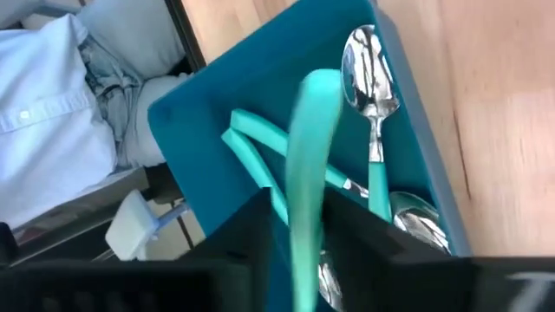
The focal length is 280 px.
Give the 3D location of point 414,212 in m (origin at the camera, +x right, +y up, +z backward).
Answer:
(0.092, -0.039, -0.187)

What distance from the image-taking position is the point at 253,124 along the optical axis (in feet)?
0.789

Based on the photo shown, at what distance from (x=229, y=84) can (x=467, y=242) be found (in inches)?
8.26

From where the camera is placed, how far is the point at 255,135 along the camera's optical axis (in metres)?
0.243

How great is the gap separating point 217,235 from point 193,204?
178 millimetres

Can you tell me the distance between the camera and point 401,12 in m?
0.160

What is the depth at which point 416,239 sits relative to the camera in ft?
0.225

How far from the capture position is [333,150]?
0.218m

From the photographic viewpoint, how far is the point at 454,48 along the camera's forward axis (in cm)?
15.4

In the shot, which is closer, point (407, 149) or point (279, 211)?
point (407, 149)

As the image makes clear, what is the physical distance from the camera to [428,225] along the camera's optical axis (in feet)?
0.600

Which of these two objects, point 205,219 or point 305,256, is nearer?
point 305,256

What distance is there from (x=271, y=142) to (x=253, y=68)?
0.204ft

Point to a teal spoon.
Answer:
(305, 165)

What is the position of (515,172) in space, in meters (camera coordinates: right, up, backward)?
(0.138, -0.010, -0.161)

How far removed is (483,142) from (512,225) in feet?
0.189

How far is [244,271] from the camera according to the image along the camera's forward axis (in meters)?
0.050

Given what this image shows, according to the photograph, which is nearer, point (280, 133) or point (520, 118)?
point (520, 118)
